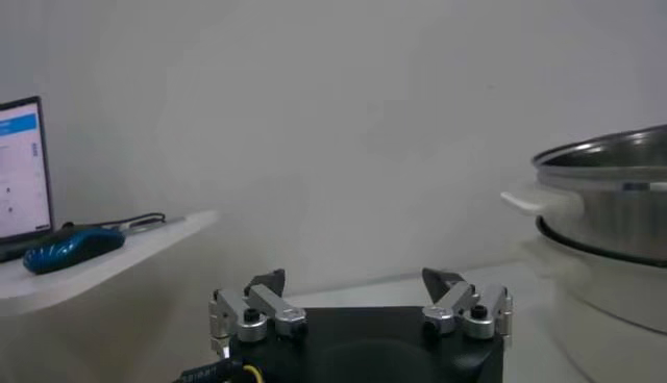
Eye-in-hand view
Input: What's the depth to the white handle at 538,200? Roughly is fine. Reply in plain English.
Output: The camera is separated from the white handle at 538,200 by 31 centimetres.
